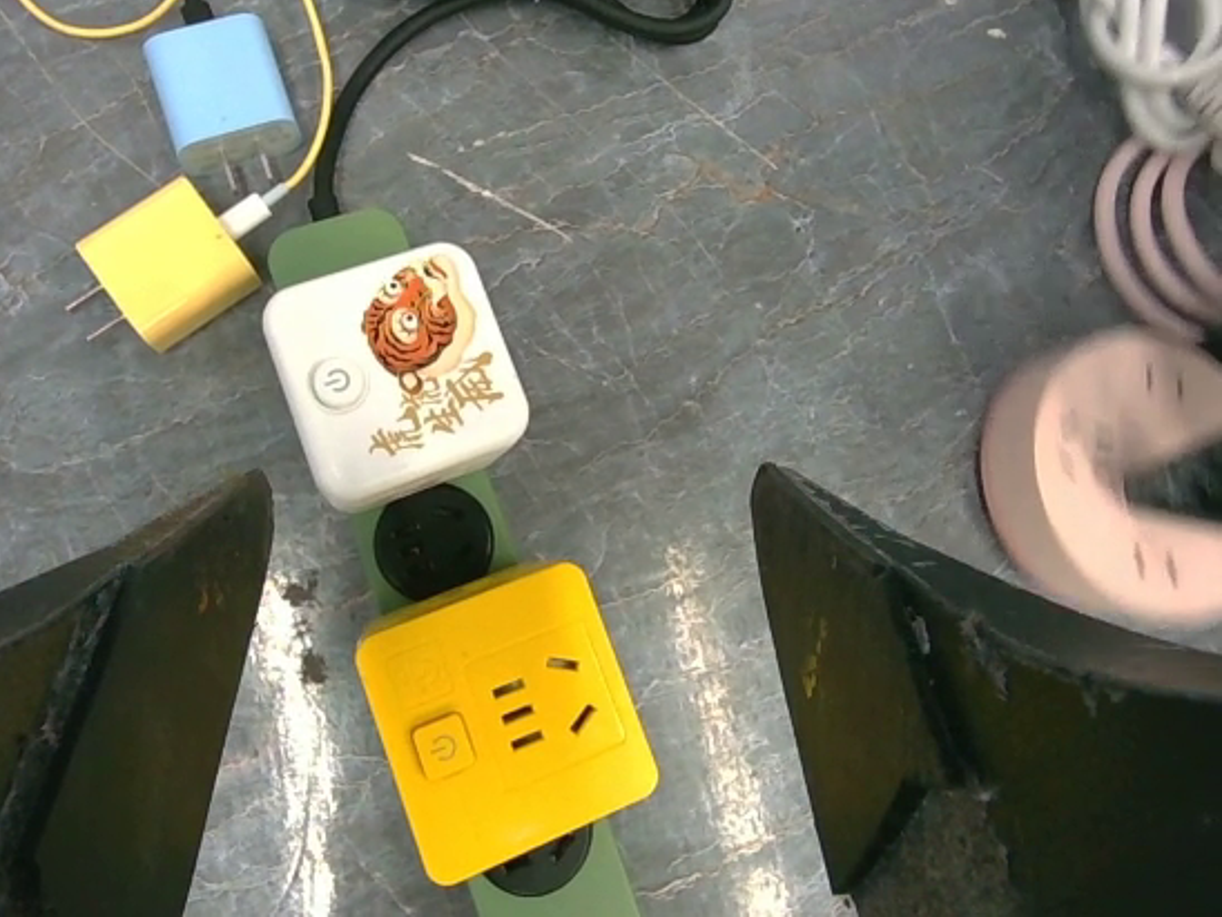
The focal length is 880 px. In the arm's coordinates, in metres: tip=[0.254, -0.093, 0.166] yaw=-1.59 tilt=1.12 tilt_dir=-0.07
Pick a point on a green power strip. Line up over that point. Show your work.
Green power strip: pixel (317, 248)
Spot straight below the gripper: (471, 541)
Offset right in the image ≈ -0.051 m
Offset up in the image ≈ 0.093 m
Image right, in the arm's axes = (cos(yaw), sin(yaw)) = (cos(-1.59), sin(-1.59)) = (-0.019, -1.000)
Image up, in the arm's axes = (-sin(yaw), cos(yaw)) = (1.000, -0.019)
Move = offset right * image right + offset up * image up = -0.051 * (-0.019, -1.000) + 0.093 * (1.000, -0.019) = (0.094, 0.049) m
Goal = tip + move = (0.254, -0.093) + (0.094, 0.049) = (0.348, -0.044) m
Length of the move = sqrt(0.094^2 + 0.049^2) = 0.106 m
Lined up already (within 0.02 m)? 0.106 >= 0.02, so no
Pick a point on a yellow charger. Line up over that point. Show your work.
Yellow charger: pixel (496, 688)
Spot straight below the gripper: (471, 541)
Offset right in the image ≈ 0.004 m
Offset up in the image ≈ -0.038 m
Image right, in the arm's axes = (cos(yaw), sin(yaw)) = (cos(-1.59), sin(-1.59)) = (-0.019, -1.000)
Image up, in the arm's axes = (-sin(yaw), cos(yaw)) = (1.000, -0.019)
Move = offset right * image right + offset up * image up = 0.004 * (-0.019, -1.000) + (-0.038) * (1.000, -0.019) = (-0.038, -0.003) m
Goal = tip + move = (0.254, -0.093) + (-0.038, -0.003) = (0.216, -0.096) m
Length of the move = sqrt((-0.038)^2 + (-0.003)^2) = 0.038 m
Lined up already (within 0.02 m)? 0.038 >= 0.02, so no
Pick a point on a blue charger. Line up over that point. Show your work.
Blue charger: pixel (212, 68)
Spot straight below the gripper: (471, 541)
Offset right in the image ≈ -0.089 m
Offset up in the image ≈ 0.157 m
Image right, in the arm's axes = (cos(yaw), sin(yaw)) = (cos(-1.59), sin(-1.59)) = (-0.019, -1.000)
Image up, in the arm's axes = (-sin(yaw), cos(yaw)) = (1.000, -0.019)
Move = offset right * image right + offset up * image up = -0.089 * (-0.019, -1.000) + 0.157 * (1.000, -0.019) = (0.159, 0.086) m
Goal = tip + move = (0.254, -0.093) + (0.159, 0.086) = (0.413, -0.007) m
Length of the move = sqrt(0.159^2 + 0.086^2) = 0.181 m
Lined up already (within 0.02 m)? 0.181 >= 0.02, so no
